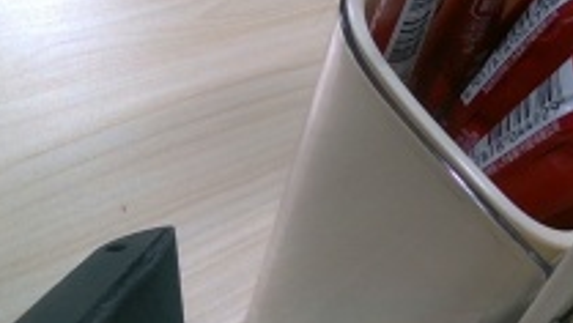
camera to pixel (x=412, y=140) distance pls
Options: 10cm | 7cm
10cm
Judging from the image, how far is pixel (x=270, y=4) from pixel (x=393, y=64)?
Options: 14cm | 43cm | 24cm
24cm
Is it the case that pixel (x=393, y=64) is closer to the camera than pixel (x=124, y=34)?
Options: No | Yes
Yes
